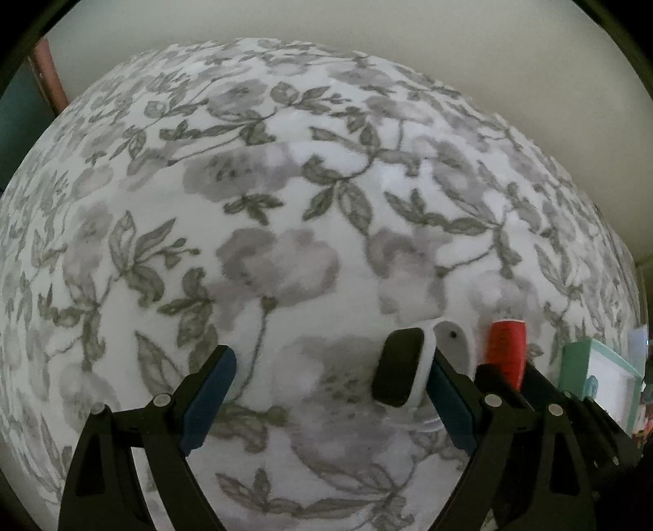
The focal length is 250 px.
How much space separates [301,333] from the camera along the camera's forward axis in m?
0.122

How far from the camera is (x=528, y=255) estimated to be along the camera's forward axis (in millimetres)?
152

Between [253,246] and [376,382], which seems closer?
[376,382]

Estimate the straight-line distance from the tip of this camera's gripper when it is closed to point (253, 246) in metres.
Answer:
0.067

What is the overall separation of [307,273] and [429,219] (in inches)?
3.46

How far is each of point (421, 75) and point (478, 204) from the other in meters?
0.222

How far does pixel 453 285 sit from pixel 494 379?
0.061 metres

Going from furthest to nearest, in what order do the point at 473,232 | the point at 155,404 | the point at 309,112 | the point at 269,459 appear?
the point at 309,112 → the point at 473,232 → the point at 269,459 → the point at 155,404

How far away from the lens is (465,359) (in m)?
0.111

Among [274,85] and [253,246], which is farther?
[274,85]

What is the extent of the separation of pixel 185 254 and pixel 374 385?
12.4cm

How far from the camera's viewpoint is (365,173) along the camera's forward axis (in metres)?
0.155

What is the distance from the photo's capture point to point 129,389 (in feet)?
0.326

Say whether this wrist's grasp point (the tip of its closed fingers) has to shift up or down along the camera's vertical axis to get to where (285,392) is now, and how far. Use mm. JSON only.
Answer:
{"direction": "down", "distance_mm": 19}

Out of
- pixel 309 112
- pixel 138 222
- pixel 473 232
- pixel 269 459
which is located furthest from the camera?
pixel 309 112

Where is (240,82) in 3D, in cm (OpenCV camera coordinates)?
(-8.9, -20.6, 19.0)

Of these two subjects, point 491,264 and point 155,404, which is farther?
point 491,264

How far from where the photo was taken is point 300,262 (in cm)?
13.3

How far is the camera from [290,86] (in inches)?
7.45

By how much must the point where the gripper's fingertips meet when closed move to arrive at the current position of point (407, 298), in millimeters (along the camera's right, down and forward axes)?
(45, -25, 2)

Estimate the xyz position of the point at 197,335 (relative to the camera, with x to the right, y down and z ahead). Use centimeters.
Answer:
(-6.6, 2.8, 11.5)

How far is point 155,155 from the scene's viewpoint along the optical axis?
151 mm

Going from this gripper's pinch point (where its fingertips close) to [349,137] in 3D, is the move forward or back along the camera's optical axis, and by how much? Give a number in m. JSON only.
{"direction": "forward", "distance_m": 0.038}

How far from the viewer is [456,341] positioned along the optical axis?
115 mm

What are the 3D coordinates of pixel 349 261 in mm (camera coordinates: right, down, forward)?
(13, -10, 136)

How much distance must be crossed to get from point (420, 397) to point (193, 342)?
0.362 feet

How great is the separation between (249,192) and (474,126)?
249mm
